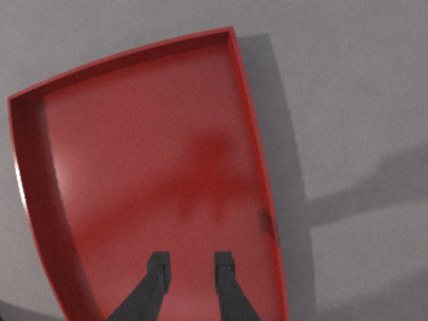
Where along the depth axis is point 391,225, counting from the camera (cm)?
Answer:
Around 17.5 cm.
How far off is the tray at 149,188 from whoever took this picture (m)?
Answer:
The depth is 0.169 m.
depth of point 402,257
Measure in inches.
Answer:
Roughly 7.0 in.
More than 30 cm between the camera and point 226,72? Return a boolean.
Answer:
False
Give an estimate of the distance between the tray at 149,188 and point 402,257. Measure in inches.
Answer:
I get 9.0 in.
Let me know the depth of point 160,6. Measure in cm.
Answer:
Roughly 16.4 cm from the viewpoint.
